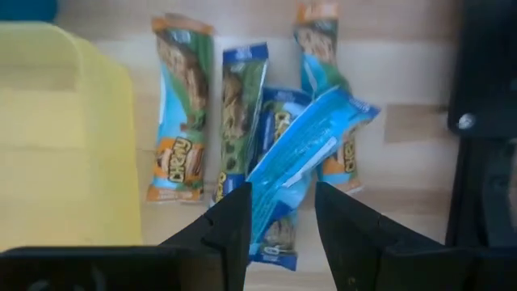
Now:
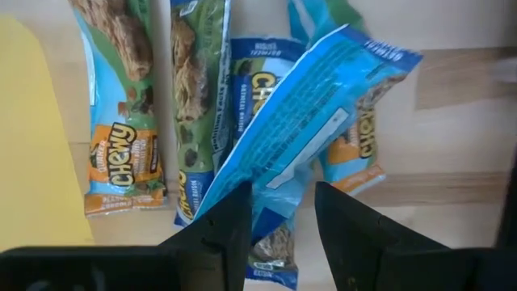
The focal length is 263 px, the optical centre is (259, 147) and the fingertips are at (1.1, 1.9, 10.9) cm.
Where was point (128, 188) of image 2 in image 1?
[179, 184]
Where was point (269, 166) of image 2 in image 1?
[286, 171]
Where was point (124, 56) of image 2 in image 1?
[191, 94]
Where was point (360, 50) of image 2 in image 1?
[345, 103]
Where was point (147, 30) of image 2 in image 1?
[207, 78]
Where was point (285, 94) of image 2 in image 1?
[298, 126]
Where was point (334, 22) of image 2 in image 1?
[330, 83]
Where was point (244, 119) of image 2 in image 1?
[267, 140]
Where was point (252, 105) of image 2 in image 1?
[274, 131]
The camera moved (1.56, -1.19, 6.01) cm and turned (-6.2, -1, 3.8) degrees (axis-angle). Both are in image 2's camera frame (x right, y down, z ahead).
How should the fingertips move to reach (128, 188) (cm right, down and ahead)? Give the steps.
In image 1: (179, 184)
Lens distortion: small
Corrected for the turn = (179, 184) rotated by (6.2, 1, -3.8) degrees = (186, 160)
Shift in x = 186 − 128 = 58 px
Pixels from centre = 186 − 259 = -73 px
Depth = (focal length × move right − pixels from centre × move ahead) ÷ shift = (263 × 1.56 − (-73) × 6.01) ÷ 58 = (410.28 − (-438.73)) ÷ 58 = 849.01 ÷ 58 = 14.6 cm
Right of the camera = (x − centre x) × depth ÷ focal length = (128 − 259) × 14.6 ÷ 263 = -7.3 cm
Down from the camera = (y − centre y) × depth ÷ focal length = (188 − 147) × 14.6 ÷ 263 = 2.3 cm
From the fingertips = (right, down, depth) − fingertips = (-7.3, 2.3, 14.6) − (1.1, 1.9, 10.9) = (-8.4, 0.4, 3.7) cm
Would closing now pinch that exact spot? no
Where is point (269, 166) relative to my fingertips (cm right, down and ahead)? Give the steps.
In image 1: (286, 171)
Lens distortion: small
Corrected for the turn = (286, 171) rotated by (6.2, 1, -3.8) degrees = (291, 141)
Shift in y = 141 − 166 = -25 px
Pixels from centre = 141 − 147 = -6 px
Depth = (focal length × move down − pixels from centre × move ahead) ÷ shift = (263 × (-1.19) − (-6) × 6.01) ÷ (-25) = (-312.97 − (-36.06)) ÷ (-25) = -276.91 ÷ (-25) = 11.1 cm
Right of the camera = (x − centre x) × depth ÷ focal length = (269 − 259) × 11.1 ÷ 263 = 0.4 cm
Down from the camera = (y − centre y) × depth ÷ focal length = (166 − 147) × 11.1 ÷ 263 = 0.8 cm
From the fingertips = (right, down, depth) − fingertips = (0.4, 0.8, 11.1) − (1.1, 1.9, 10.9) = (-0.7, -1.1, 0.2) cm
Would closing now pinch that exact spot? maybe
